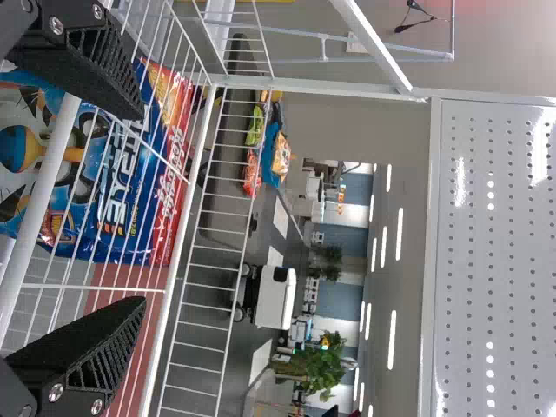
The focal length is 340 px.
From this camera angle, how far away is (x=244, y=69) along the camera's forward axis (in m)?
1.302

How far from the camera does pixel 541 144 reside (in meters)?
0.451

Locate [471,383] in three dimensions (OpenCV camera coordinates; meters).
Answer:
(0.217, 0.204, 0.389)

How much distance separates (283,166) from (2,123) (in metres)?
1.289

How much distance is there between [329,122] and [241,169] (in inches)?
30.44

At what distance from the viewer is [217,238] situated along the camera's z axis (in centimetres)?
118.3

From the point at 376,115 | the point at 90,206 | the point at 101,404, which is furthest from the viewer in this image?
the point at 376,115

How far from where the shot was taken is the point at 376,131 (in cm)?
191.5

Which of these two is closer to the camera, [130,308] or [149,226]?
[130,308]

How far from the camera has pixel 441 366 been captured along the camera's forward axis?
39.7 centimetres

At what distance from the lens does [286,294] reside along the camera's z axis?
392.8 centimetres

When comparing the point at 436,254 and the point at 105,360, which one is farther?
the point at 436,254

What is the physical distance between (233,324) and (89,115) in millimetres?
4246

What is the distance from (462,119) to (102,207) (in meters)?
0.495

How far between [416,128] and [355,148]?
36.4cm

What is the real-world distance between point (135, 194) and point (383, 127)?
5.507 feet

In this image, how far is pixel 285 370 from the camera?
23.187 feet

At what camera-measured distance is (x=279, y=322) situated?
12.732ft

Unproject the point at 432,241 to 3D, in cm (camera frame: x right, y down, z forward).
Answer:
(19.2, 4.4, 43.5)

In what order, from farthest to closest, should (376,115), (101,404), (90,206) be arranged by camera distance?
(376,115)
(90,206)
(101,404)

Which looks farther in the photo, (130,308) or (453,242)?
(453,242)

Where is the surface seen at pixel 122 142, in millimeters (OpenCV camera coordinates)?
(-199, -79, 425)

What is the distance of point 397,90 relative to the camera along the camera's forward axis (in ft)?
1.668
